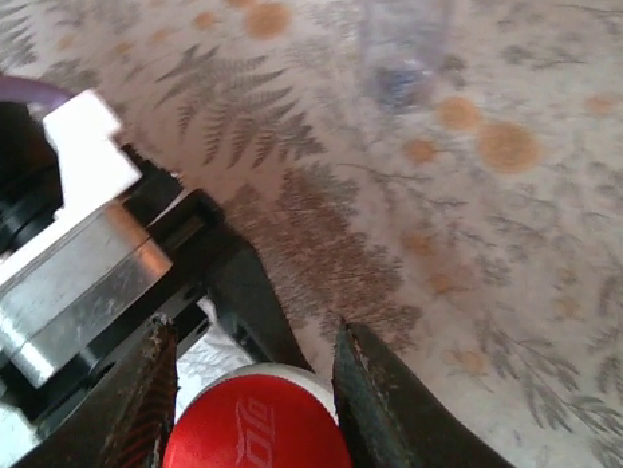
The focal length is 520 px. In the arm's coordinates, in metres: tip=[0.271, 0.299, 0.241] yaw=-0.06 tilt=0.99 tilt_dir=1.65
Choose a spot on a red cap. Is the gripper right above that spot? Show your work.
Red cap: pixel (255, 452)
Going straight down, the gripper lands at: (339, 425)
Error right in the image ~ 0.003 m
Error up in the image ~ -0.017 m
Image right, in the arm's axes = (cos(yaw), sin(yaw)) = (cos(-0.06), sin(-0.06)) = (0.998, -0.060)
Image up, in the arm's axes = (-sin(yaw), cos(yaw)) = (0.060, 0.998)
Move = error right * image right + error up * image up = 0.003 * (0.998, -0.060) + (-0.017) * (0.060, 0.998) = (0.002, -0.017) m
Goal = tip + move = (0.271, 0.299) + (0.002, -0.017) = (0.273, 0.282) m
Distance to move = sqrt(0.002**2 + (-0.017)**2) = 0.017 m
Lined up (within 0.02 m)? 0.017 < 0.02, so yes
